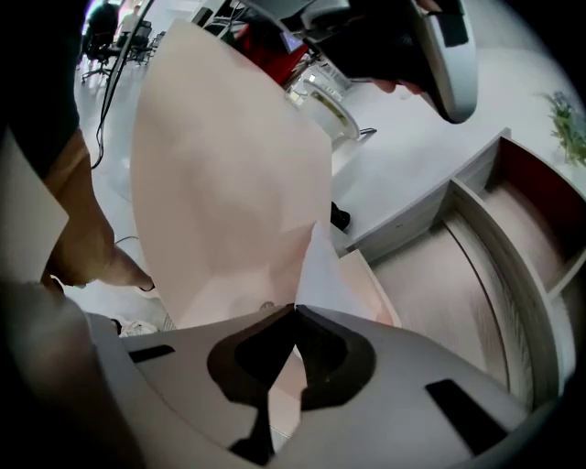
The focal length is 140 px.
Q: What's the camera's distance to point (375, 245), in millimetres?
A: 382 mm
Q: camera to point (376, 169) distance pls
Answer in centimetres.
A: 63.0 cm
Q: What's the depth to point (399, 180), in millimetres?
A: 479 mm
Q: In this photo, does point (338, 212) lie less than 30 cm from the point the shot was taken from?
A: no
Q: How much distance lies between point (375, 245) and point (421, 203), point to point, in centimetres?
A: 17.1 cm
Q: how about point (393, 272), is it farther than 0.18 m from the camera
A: yes
